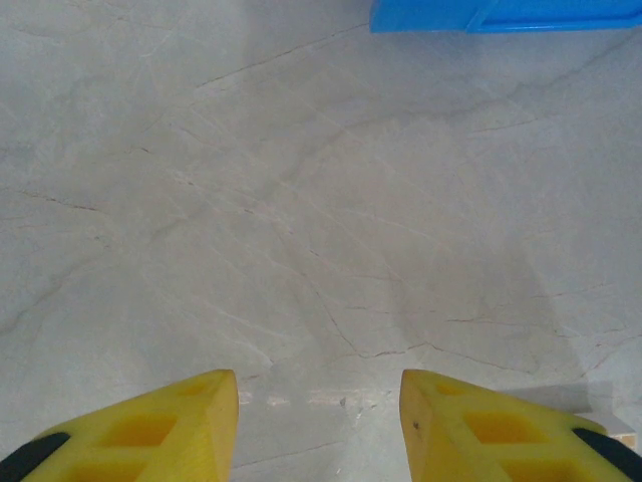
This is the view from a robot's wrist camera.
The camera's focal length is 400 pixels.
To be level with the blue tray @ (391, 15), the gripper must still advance 3.8 inches.
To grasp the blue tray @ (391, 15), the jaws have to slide right.
